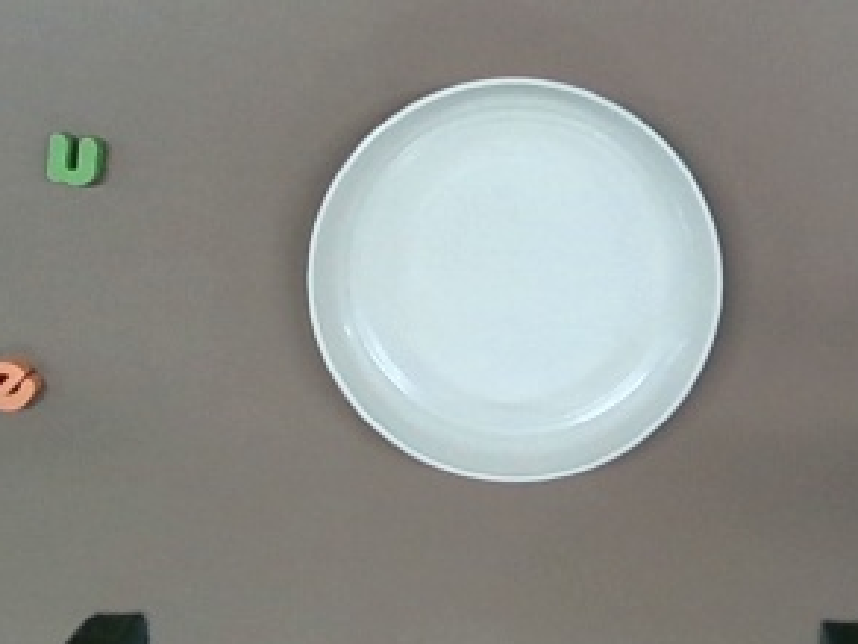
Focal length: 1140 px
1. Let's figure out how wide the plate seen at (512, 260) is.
Around 19.8 cm
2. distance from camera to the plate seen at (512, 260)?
Around 56.3 cm
